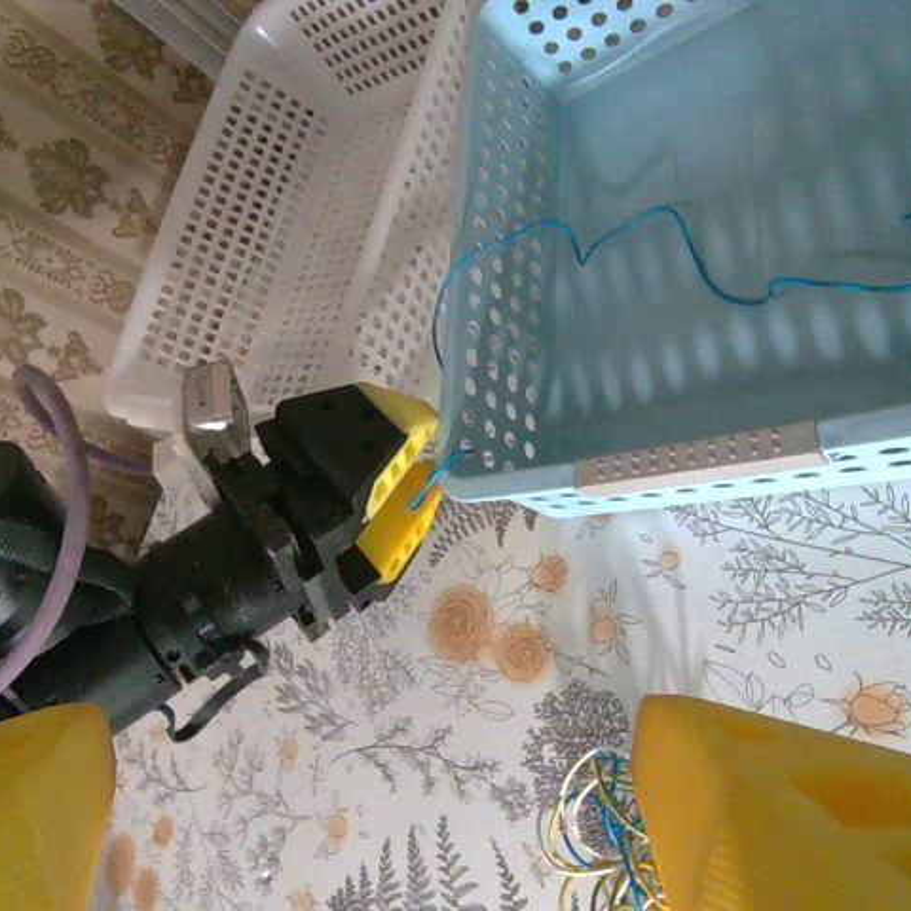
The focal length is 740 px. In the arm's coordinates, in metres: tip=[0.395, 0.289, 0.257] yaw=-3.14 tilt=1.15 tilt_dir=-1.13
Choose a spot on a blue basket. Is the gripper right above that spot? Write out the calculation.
Blue basket: at (790, 124)
Going straight down, the gripper lands at: (868, 819)
Error right in the picture ≈ 0.063 m, ignoring height (the point only appears left of the landing spot because of the viewpoint)
Error up in the picture ≈ 0.285 m
Picture right, in the arm's axes = (cos(yaw), sin(yaw)) = (cos(-3.14), sin(-3.14)) = (-1.000, -0.002)
Picture up, in the arm's axes = (-sin(yaw), cos(yaw)) = (0.002, -1.000)
Move = error right · picture right + error up · picture up = 0.063 · (-1.000, -0.002) + 0.285 · (0.002, -1.000) = (-0.062, -0.285) m
New position = tip + move = (0.395, 0.289) + (-0.062, -0.285) = (0.333, 0.004) m
Distance to move = √((-0.062)² + (-0.285)²) = 0.292 m
Lined up (within 0.02 m)? 0.292 ≥ 0.02, so no
